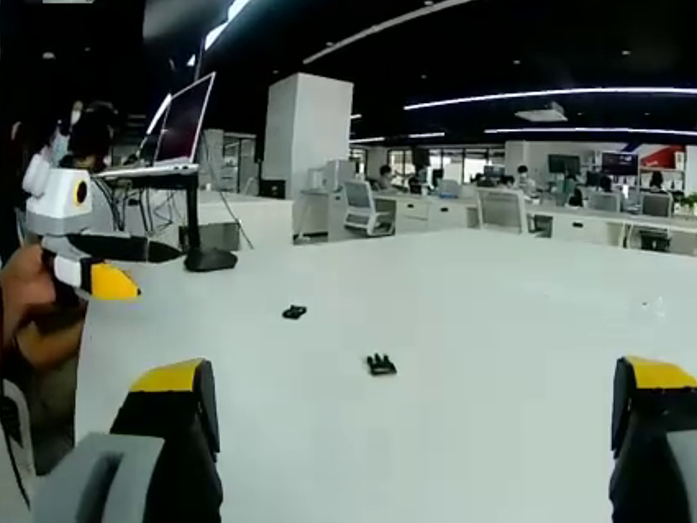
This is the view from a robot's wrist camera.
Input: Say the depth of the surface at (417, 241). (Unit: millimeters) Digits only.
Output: 919
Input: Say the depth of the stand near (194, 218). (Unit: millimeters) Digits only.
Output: 1012
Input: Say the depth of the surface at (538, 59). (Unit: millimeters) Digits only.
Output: 3407
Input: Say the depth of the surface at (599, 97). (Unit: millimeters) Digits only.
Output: 3596
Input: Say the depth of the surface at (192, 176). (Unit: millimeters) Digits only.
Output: 837
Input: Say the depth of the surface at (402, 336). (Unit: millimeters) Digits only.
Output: 348
